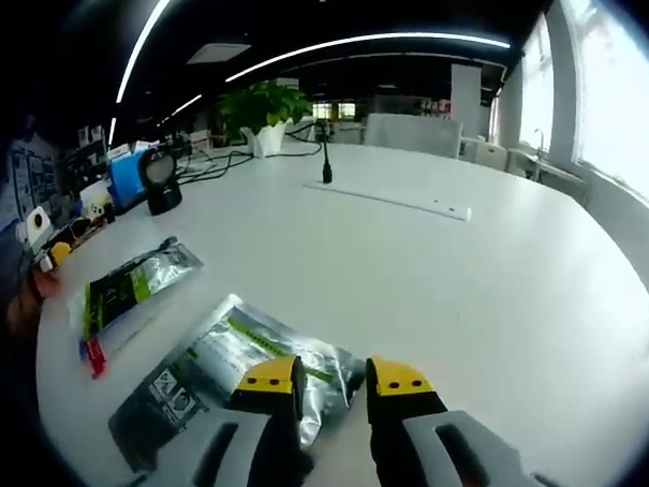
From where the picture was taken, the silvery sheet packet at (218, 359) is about 12.3 centimetres away.
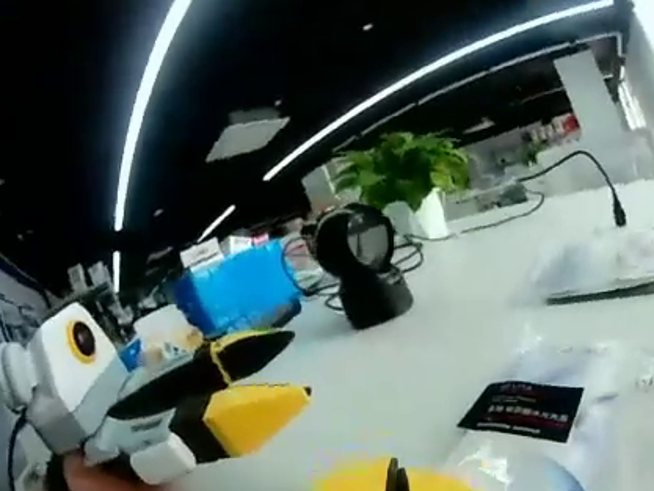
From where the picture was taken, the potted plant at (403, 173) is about 79.7 centimetres away.
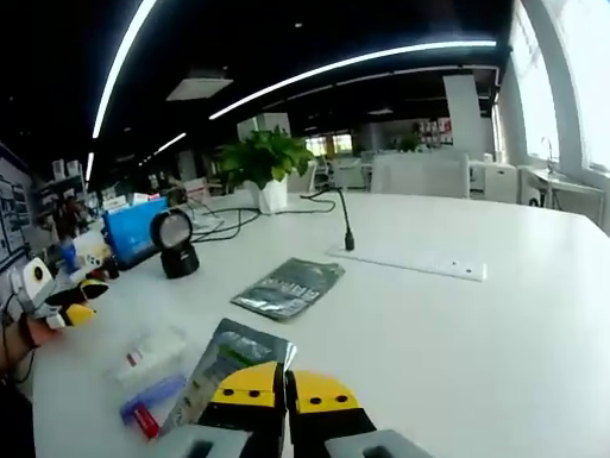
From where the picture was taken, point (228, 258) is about 52.9 centimetres away.
